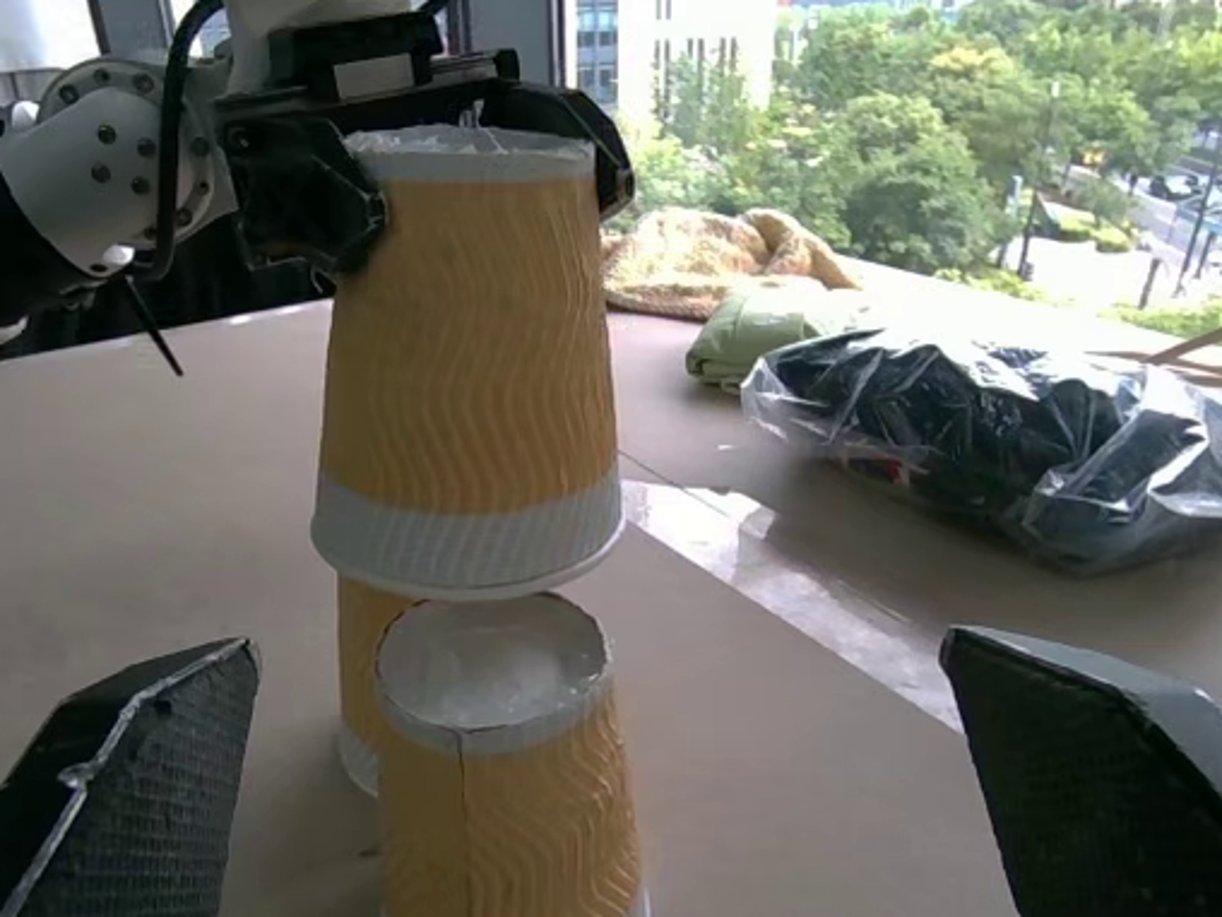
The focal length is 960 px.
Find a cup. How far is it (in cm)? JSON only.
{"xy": [513, 886], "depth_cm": 20.2}
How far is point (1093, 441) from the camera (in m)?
0.348
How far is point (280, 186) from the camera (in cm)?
19.0
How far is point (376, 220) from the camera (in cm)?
17.7
